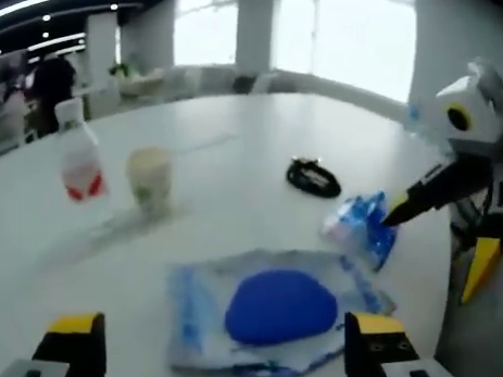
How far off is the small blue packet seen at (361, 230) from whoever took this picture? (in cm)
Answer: Approximately 24.4 cm.
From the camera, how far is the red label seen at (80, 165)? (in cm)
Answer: I'd estimate 21.2 cm.
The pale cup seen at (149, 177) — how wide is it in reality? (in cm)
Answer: About 5.2 cm, judging by the image.
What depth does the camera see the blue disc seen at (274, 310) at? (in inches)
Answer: I'd say 7.7 in.
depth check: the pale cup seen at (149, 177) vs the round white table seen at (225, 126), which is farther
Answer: The round white table is the farther one.
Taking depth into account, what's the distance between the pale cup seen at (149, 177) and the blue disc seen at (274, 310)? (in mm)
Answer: Close to 204 mm.
